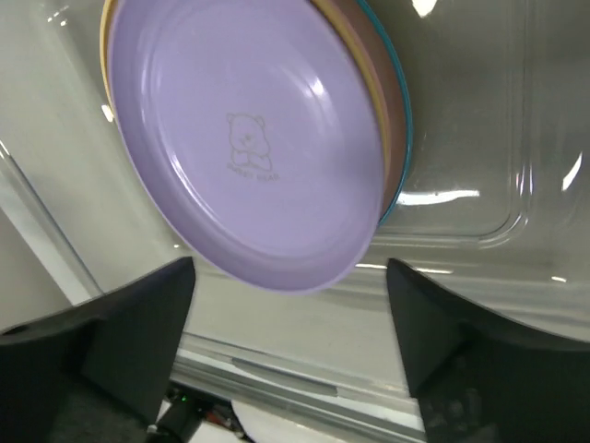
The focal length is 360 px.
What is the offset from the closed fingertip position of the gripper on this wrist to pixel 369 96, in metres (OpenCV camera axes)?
(0.035, -0.073, 0.011)

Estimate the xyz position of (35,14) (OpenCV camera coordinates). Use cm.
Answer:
(-22.7, -17.4, 30.5)

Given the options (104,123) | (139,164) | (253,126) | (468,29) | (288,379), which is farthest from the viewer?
(288,379)

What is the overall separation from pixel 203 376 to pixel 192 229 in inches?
15.09

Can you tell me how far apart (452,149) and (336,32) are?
10.0 centimetres

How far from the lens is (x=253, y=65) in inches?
7.45

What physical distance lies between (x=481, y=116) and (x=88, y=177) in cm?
40.2

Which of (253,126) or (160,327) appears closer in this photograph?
(160,327)

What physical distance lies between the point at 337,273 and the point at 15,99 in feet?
1.343

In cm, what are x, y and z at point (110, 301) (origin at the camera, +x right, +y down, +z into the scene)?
(-5.1, 2.2, 9.5)

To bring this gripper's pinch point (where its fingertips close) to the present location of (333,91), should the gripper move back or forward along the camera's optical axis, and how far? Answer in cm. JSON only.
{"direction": "forward", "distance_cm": 2.1}

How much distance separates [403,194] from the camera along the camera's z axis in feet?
0.777

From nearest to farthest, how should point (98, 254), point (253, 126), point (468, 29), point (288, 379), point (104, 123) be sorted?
1. point (468, 29)
2. point (253, 126)
3. point (104, 123)
4. point (288, 379)
5. point (98, 254)

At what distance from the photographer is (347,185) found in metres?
0.200

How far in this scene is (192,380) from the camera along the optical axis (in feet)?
1.964

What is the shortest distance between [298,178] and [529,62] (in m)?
0.130

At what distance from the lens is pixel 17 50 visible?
343 mm

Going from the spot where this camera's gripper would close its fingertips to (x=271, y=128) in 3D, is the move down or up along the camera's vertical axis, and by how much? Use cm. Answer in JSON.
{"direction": "up", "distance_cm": 7.0}

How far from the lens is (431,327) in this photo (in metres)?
0.096

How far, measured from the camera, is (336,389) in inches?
16.01

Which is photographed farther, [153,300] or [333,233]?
[333,233]

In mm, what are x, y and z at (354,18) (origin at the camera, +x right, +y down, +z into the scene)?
(22, -86, 154)

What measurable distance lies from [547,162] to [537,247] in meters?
0.055

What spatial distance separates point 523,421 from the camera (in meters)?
0.061

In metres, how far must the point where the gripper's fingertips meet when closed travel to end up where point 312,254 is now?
0.089

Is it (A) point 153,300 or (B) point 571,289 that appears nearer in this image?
(A) point 153,300

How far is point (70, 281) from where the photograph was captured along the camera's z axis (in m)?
0.612
